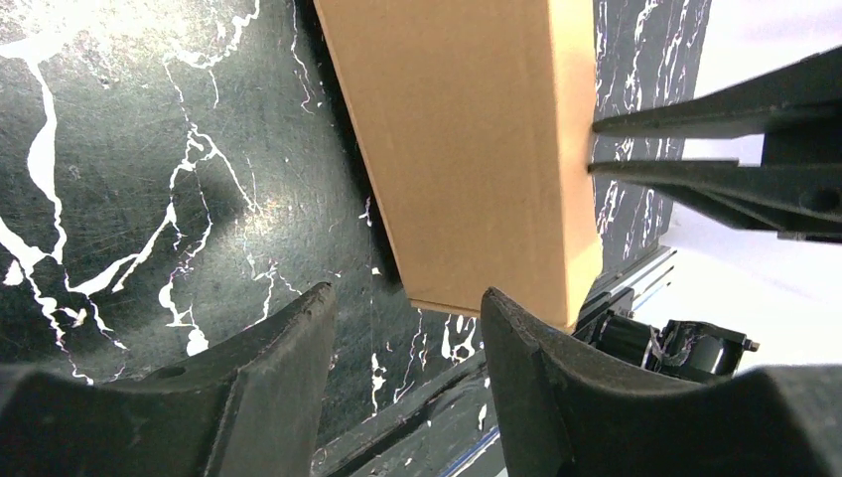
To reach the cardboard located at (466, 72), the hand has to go right.
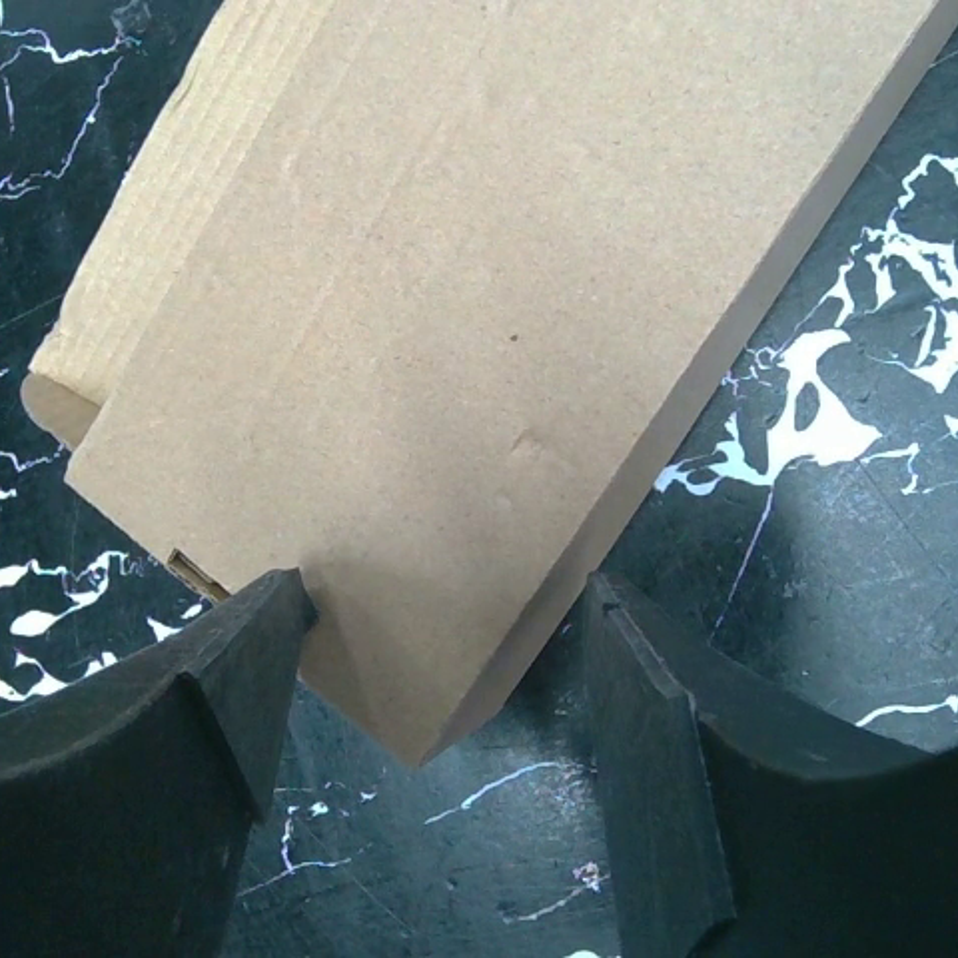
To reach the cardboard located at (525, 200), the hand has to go right.
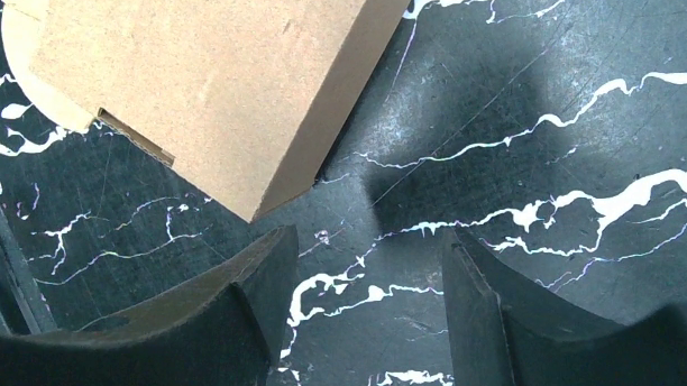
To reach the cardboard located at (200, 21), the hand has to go left.
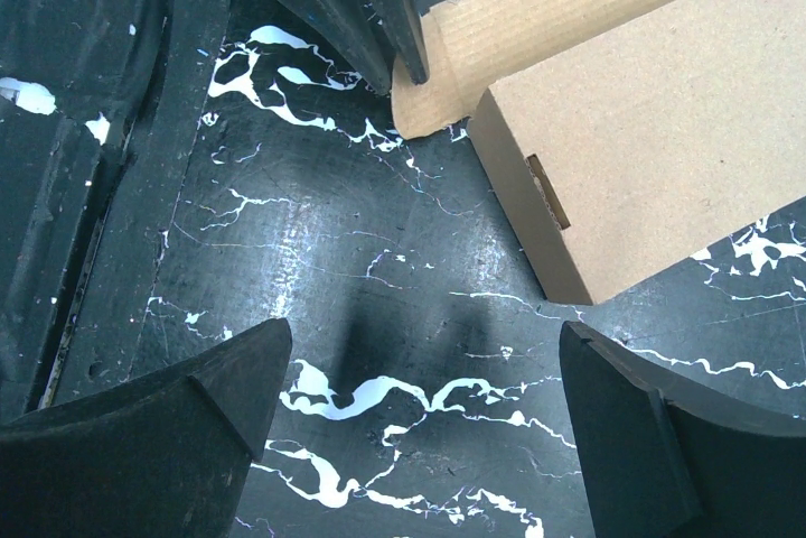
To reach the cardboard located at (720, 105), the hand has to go right.
